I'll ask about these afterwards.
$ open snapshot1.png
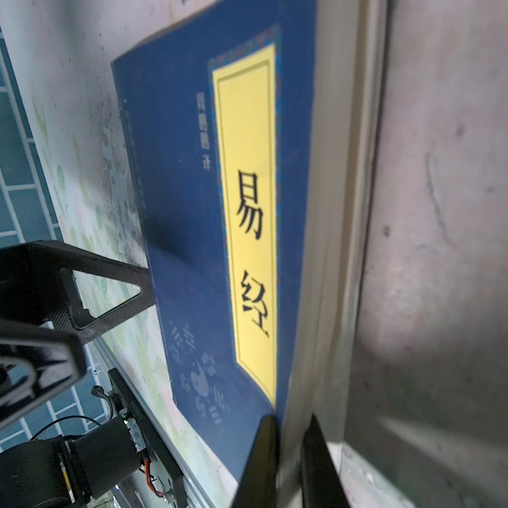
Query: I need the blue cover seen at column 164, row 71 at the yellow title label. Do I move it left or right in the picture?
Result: right
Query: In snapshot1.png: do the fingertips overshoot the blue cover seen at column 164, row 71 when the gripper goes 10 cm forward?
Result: yep
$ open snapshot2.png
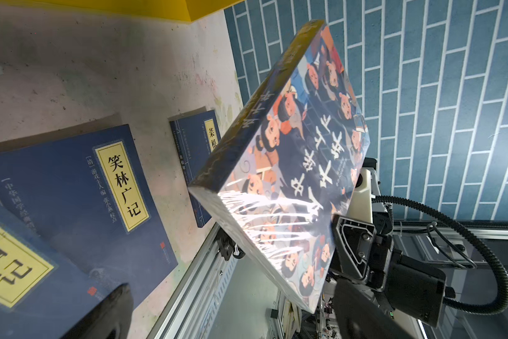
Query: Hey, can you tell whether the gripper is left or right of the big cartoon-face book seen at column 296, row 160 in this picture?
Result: left
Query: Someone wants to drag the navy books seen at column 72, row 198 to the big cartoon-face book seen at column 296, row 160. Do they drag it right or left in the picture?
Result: right
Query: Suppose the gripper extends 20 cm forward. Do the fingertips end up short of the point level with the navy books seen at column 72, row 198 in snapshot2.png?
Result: nope
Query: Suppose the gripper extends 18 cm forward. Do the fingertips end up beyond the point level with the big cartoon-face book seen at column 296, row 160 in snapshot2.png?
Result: yep
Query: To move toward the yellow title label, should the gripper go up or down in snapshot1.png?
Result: up
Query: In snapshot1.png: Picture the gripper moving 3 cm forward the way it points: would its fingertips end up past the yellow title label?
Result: yep
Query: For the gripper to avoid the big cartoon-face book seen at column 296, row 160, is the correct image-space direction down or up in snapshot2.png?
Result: down
